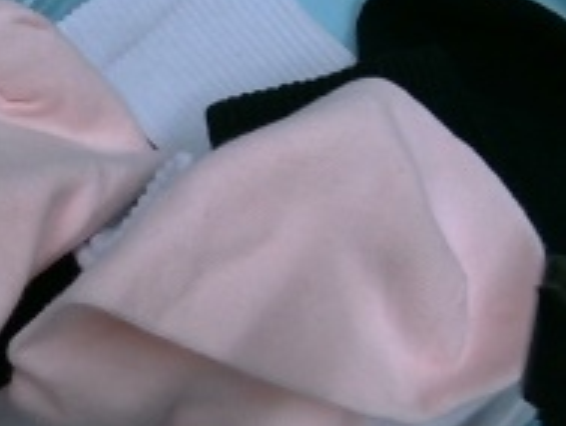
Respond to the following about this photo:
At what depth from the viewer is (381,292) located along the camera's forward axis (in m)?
0.146

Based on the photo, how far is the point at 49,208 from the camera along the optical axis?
0.457ft

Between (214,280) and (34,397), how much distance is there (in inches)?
1.81

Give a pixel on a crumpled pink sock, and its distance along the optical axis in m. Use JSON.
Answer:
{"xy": [330, 232], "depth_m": 0.142}

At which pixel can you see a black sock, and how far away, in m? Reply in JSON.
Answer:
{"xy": [513, 85], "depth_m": 0.211}

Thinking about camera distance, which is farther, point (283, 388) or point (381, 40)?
point (381, 40)

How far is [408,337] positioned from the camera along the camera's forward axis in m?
0.149

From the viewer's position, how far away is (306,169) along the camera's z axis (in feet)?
0.463

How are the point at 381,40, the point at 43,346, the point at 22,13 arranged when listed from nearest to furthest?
the point at 43,346
the point at 22,13
the point at 381,40

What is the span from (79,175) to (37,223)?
1.7 cm

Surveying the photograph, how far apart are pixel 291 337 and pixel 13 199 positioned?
0.066 metres

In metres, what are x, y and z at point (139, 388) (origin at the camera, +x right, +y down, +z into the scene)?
(-0.030, 0.037, 0.132)

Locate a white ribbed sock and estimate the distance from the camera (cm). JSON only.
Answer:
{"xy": [211, 25], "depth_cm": 20.8}

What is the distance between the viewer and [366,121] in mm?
149

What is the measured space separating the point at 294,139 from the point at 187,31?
0.268 ft

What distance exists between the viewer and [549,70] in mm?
210

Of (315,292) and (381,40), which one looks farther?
(381,40)

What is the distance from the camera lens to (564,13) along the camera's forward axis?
0.828 ft

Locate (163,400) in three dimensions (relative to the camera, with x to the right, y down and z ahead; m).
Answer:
(-0.026, 0.040, 0.135)

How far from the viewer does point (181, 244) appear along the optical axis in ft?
0.417
